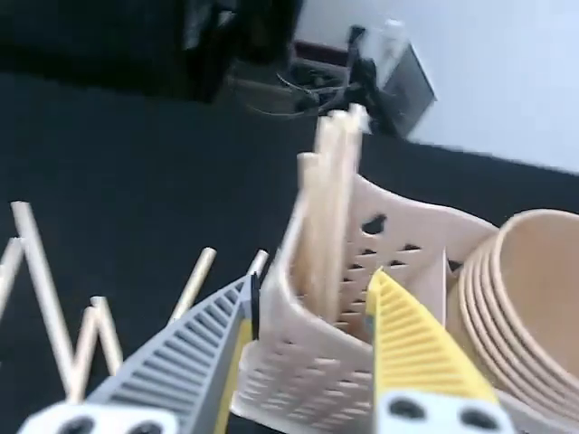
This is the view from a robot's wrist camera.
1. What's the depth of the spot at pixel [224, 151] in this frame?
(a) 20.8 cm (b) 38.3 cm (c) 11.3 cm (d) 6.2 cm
b
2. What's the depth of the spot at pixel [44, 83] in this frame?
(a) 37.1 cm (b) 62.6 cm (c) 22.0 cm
a
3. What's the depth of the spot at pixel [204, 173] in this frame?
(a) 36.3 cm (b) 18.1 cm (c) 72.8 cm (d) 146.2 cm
a
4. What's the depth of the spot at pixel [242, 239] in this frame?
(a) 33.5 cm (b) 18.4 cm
a
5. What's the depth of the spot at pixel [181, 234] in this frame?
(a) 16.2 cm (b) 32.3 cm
b
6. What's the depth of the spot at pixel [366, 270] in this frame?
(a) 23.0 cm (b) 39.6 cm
a
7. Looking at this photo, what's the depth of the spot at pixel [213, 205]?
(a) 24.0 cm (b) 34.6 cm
b
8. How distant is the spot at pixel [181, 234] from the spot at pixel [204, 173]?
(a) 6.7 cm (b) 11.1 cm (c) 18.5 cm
a
